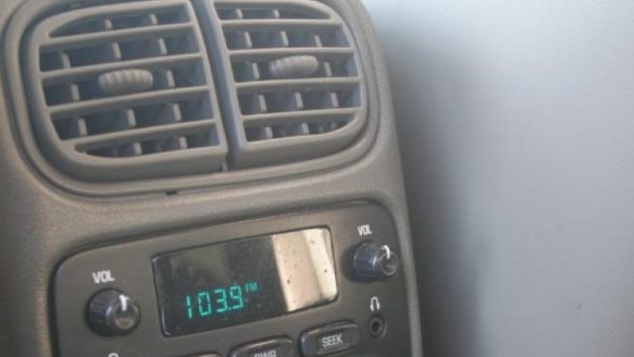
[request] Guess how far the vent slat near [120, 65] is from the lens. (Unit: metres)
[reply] About 0.643 m
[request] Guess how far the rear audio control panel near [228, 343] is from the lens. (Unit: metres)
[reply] About 0.677 m
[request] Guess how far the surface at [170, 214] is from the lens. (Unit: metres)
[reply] About 0.659 m
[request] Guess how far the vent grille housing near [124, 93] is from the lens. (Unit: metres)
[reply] About 0.645 m
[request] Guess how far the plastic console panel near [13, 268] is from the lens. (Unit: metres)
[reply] About 0.632 m
